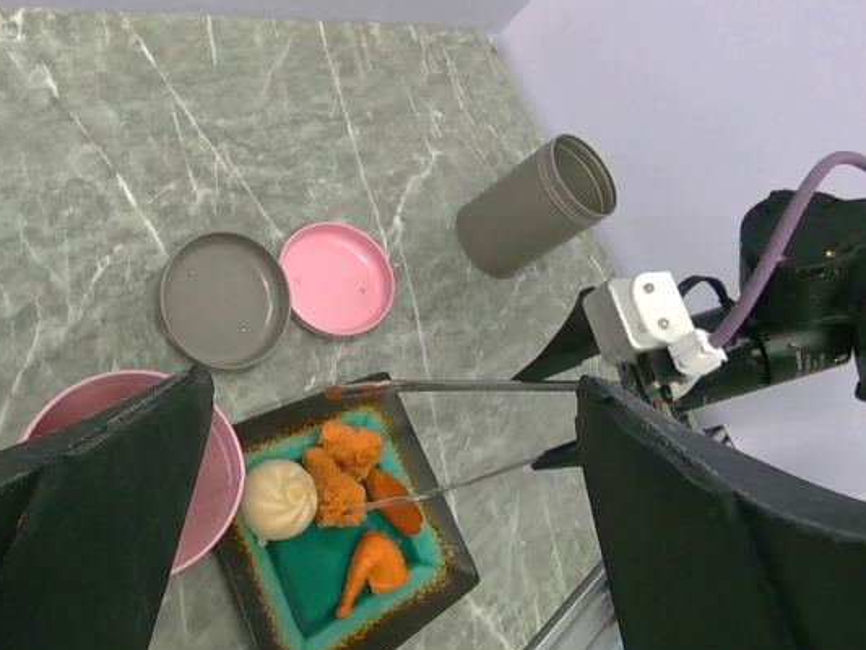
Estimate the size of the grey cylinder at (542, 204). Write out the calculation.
Actual size ≈ 18.5 cm
Edges: (469, 259), (601, 161)
Size in pixels = √((601 − 469)² + (259 − 161)²) = 164 px
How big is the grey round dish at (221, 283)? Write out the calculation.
Actual size ≈ 11.3 cm
Edges: (225, 233), (225, 369)
Size in pixels = 369 − 233 = 136 px
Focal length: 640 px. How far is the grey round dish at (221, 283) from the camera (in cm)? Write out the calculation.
Distance from the camera = focal length × actual size / size in pixels = 640 × 11.3 / 136 = 53.2 cm
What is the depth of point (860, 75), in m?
0.725
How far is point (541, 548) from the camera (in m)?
0.651
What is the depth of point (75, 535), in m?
0.092
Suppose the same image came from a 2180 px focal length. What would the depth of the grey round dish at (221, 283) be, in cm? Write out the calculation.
Distance from the camera = focal length × actual size / size in pixels = 2180 × 11.3 / 136 = 181.1 cm
